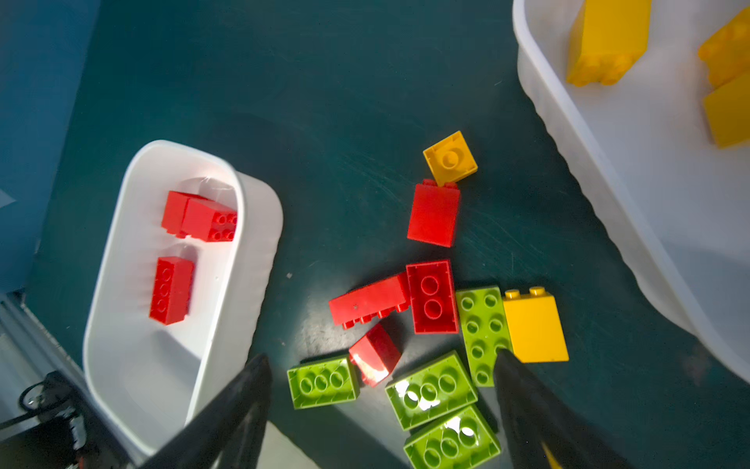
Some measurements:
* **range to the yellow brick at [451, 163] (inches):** 8
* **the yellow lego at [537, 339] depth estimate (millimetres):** 175
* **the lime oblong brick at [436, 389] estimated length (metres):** 0.06
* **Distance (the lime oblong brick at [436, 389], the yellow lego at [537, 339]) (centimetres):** 8
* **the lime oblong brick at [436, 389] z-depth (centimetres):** 20
